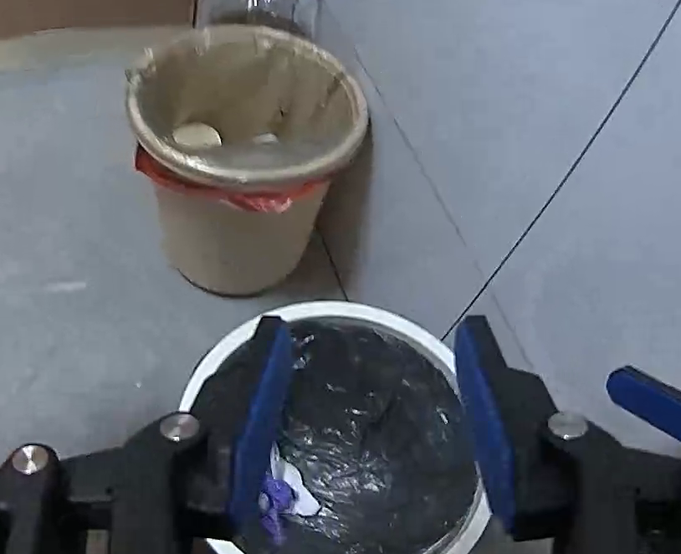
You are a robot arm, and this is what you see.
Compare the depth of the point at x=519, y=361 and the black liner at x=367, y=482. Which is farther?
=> the black liner at x=367, y=482
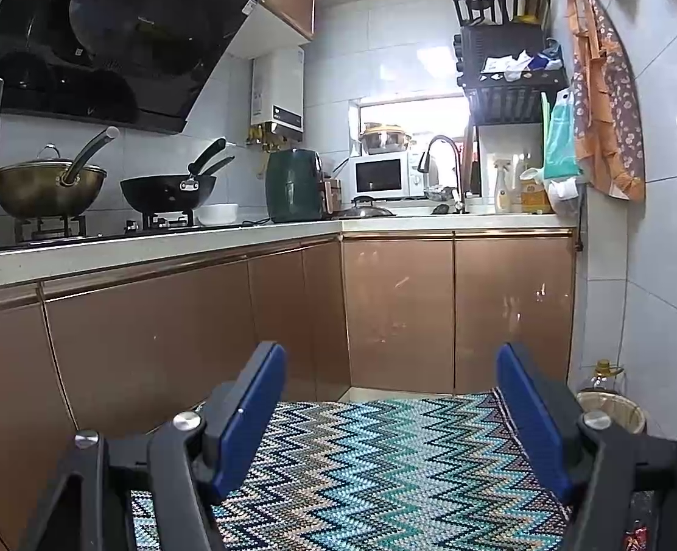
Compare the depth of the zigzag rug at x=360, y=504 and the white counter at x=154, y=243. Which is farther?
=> the white counter
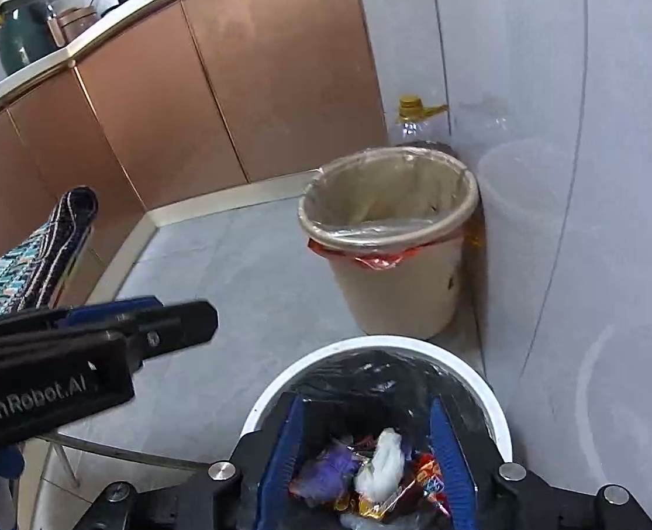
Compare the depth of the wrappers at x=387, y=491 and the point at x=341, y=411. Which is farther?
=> the point at x=341, y=411
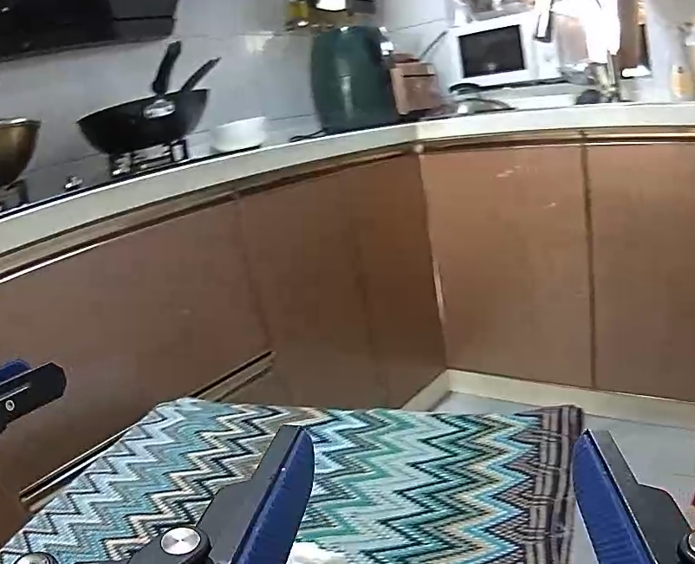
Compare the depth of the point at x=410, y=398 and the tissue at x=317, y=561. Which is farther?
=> the point at x=410, y=398
